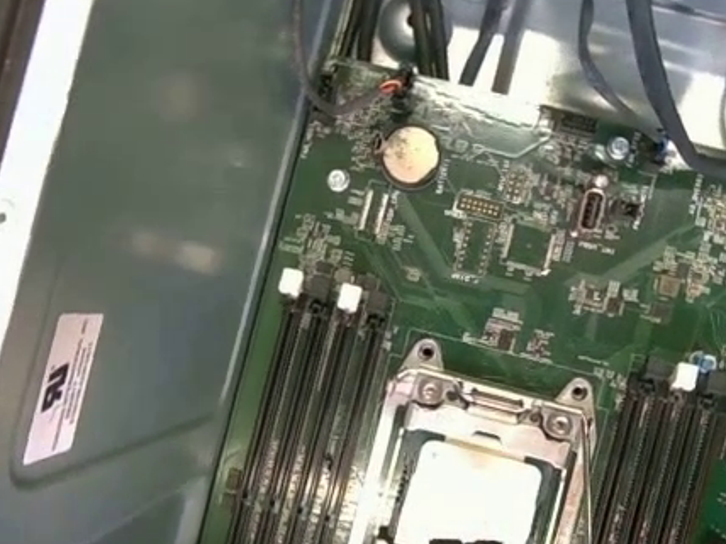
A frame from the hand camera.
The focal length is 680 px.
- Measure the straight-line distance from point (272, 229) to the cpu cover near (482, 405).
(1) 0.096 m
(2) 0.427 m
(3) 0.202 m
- 1
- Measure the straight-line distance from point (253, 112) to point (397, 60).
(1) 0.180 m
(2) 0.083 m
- 2
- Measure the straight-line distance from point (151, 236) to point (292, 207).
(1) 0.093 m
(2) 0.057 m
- 1
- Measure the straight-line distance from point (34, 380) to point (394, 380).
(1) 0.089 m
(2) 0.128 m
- 2
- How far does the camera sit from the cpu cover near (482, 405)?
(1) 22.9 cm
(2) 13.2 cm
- 1
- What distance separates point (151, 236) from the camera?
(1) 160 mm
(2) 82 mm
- 1
